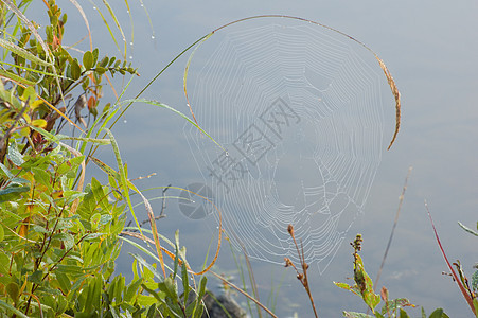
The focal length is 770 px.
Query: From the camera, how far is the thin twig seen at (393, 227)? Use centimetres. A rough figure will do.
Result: 101cm from the camera.
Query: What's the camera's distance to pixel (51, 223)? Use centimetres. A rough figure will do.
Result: It's roughly 109cm from the lens.
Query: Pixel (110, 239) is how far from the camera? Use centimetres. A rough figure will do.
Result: That's 115cm.
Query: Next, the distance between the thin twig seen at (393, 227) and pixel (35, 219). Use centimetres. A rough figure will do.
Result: Somewhere around 54cm.
